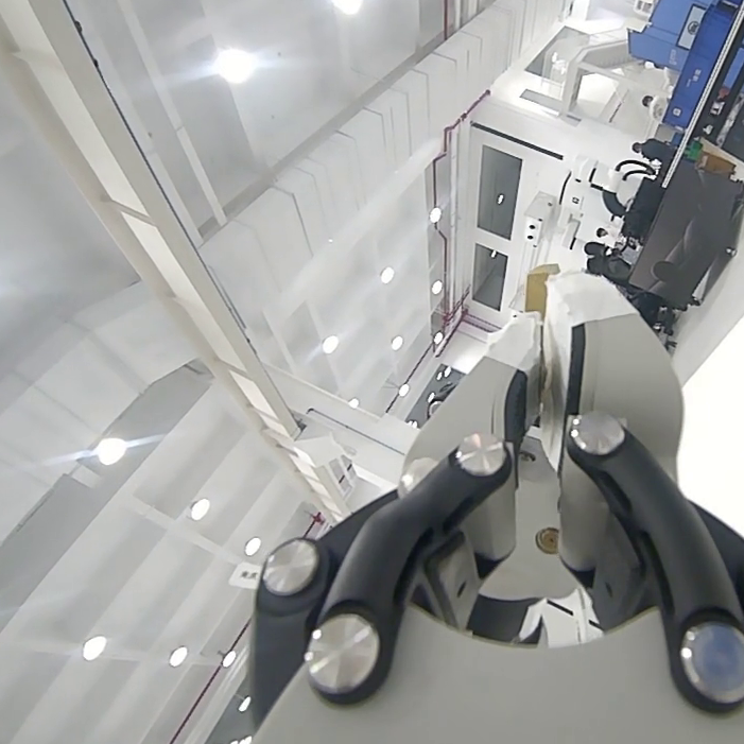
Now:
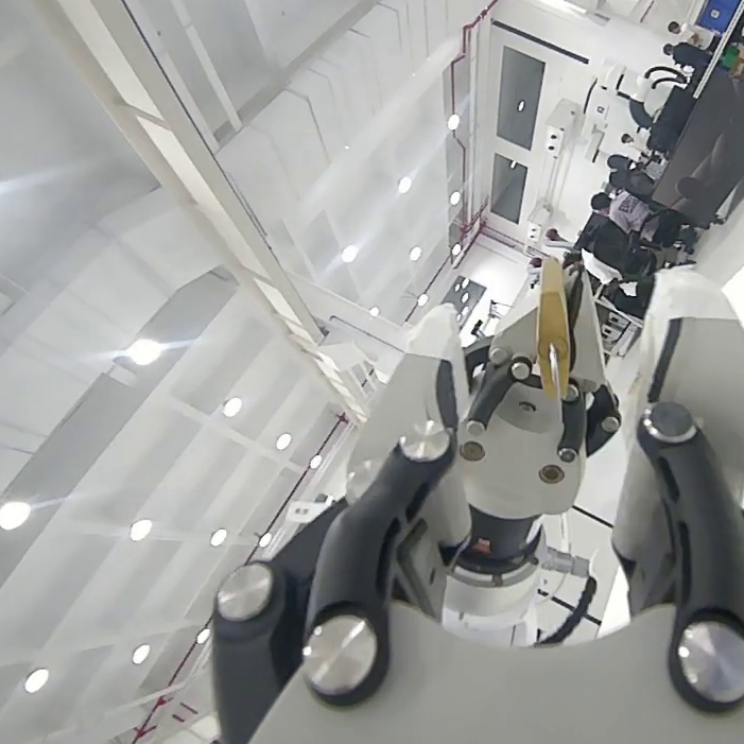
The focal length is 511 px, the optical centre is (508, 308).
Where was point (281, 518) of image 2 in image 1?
[250, 631]
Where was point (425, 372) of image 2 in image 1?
moved
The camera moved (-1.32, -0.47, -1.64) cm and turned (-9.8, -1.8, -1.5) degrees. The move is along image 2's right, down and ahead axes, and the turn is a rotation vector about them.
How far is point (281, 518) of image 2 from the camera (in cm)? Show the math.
Match in image 1: (250, 631)
Lens distortion: too large to triangulate
Estimated depth ≈ 641.7 cm
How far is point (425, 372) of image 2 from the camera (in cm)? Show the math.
Match in image 1: it moved, so can't triangulate
Estimated depth ≈ 12.5 cm
